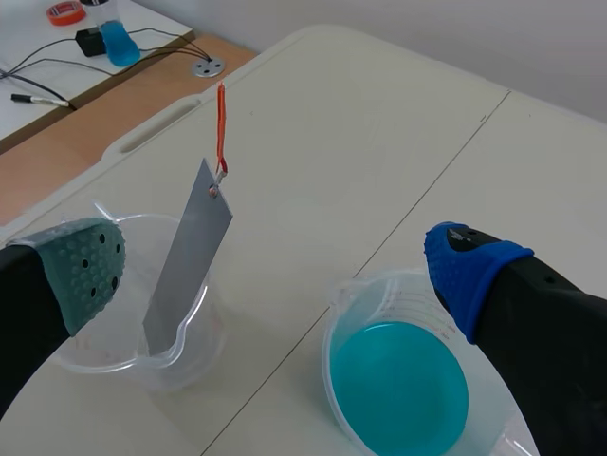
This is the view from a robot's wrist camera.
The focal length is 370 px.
Verify: the metal plate located at (187, 256) has smaller depth from the camera than the point at (163, 128). (yes/no) Yes
Given 20 inches, is the point at (59, 75) nearer the camera than that? (yes/no) No
Let me know the depth of the point at (44, 174). Use a full sentence. The range from the camera to the point at (44, 174) is 26.0 inches.
camera to the point at (225, 124) distance pls
Use a full sentence. The point at (225, 124) has a depth from the camera of 15.4 inches.
Along the viewing direction, how far away is the point at (412, 57)? Use a full sentence. Measured from the camera, the point at (412, 57) is 17.4 inches away.
Next, the distance between the metal plate located at (187, 256) and the point at (59, 75). Use a full sentence. The Euclidean distance from the metal plate located at (187, 256) to the point at (59, 75) measures 33.7 inches.
From the camera's point of view, is the point at (288, 191) more than 30 inches away? (yes/no) No
